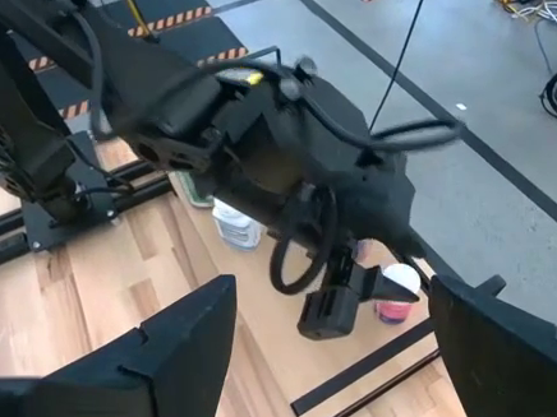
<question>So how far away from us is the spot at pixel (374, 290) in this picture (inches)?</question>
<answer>around 13.1 inches</answer>
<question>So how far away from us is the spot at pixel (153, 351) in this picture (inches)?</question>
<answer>around 2.6 inches</answer>
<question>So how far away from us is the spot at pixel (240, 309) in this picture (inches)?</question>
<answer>around 19.3 inches</answer>
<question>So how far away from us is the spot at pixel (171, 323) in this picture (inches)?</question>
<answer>around 3.0 inches</answer>
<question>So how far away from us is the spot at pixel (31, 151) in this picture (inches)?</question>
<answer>around 20.1 inches</answer>
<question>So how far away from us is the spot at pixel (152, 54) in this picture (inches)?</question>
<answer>around 12.1 inches</answer>
